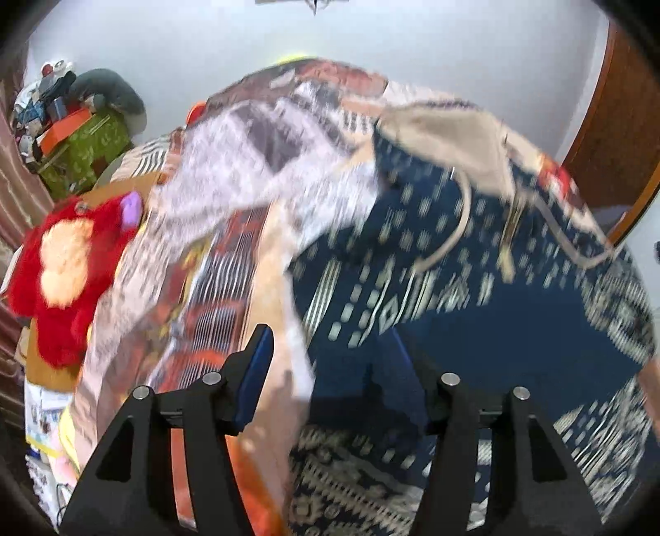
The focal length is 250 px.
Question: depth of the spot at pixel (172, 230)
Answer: around 26.2 centimeters

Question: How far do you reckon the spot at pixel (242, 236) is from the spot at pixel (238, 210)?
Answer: around 4.5 centimeters

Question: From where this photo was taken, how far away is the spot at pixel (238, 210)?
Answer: around 27.8 centimeters

